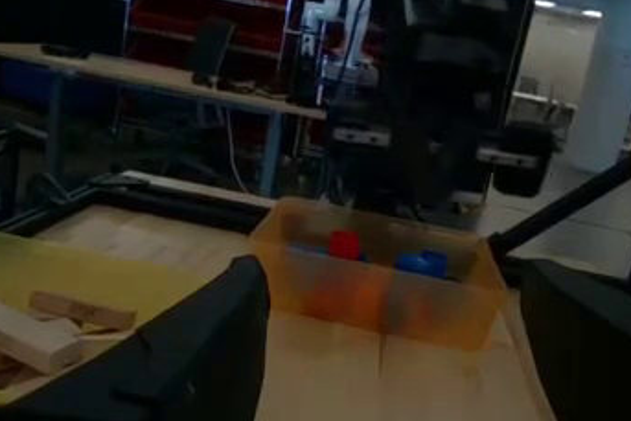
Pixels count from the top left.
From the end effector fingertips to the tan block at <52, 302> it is 423 mm.
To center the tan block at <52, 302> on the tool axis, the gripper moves 237 mm to the left and 183 mm down.
